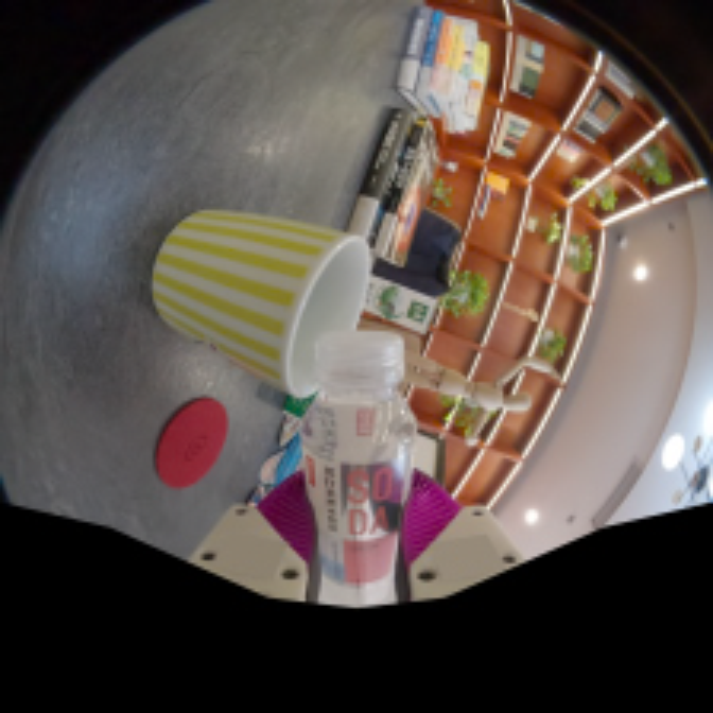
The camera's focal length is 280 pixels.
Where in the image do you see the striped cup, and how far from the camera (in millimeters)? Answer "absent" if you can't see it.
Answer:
(x=262, y=297), 89mm
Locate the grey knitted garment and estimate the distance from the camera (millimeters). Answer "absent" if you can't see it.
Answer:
absent
